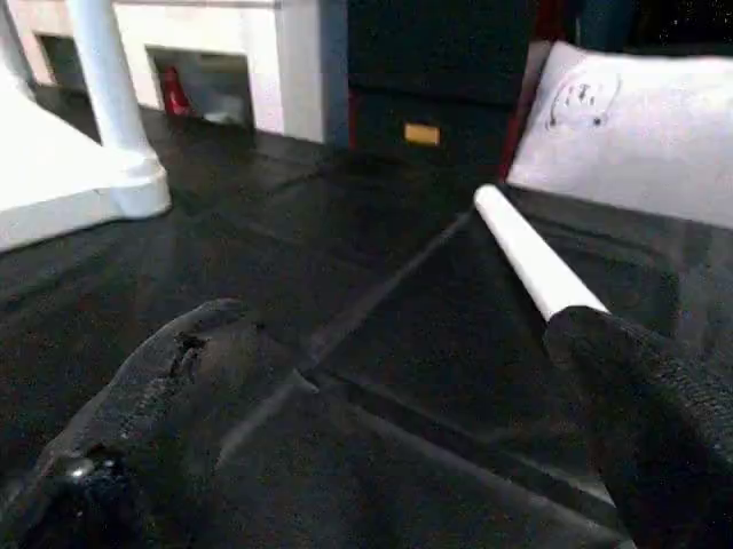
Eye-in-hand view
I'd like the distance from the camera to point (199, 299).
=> 32.8 centimeters
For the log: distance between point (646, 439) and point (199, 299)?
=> 30.5 centimeters
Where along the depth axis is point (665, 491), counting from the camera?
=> 6.7 centimeters
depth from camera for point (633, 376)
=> 7.3 centimeters
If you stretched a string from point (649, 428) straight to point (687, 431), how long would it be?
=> 0.7 centimeters
